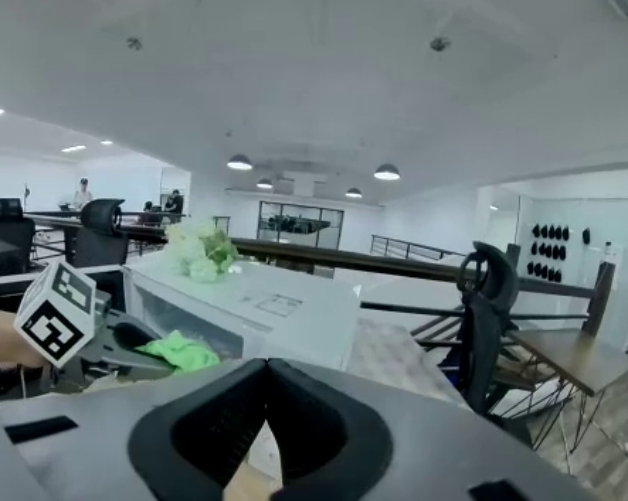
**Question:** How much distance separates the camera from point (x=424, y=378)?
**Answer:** Estimated at 0.544 metres.

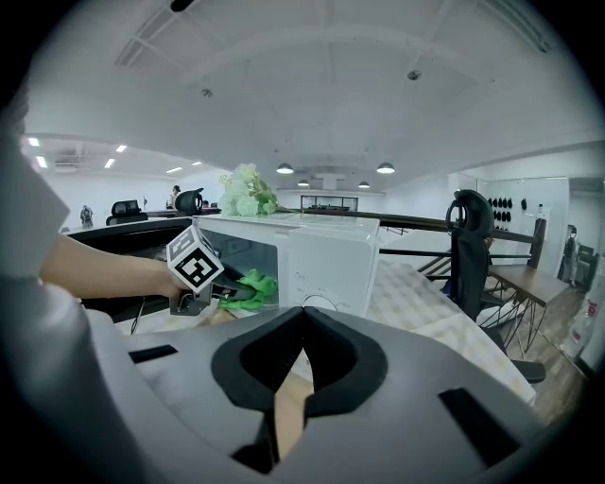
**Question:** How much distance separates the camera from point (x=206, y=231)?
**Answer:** Estimated at 0.338 metres.

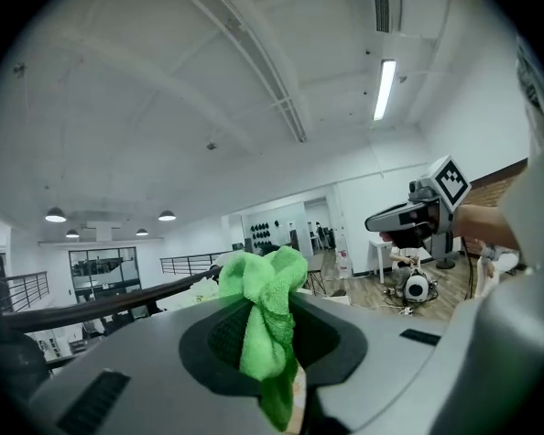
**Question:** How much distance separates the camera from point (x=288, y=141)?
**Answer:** Estimated at 3.367 metres.

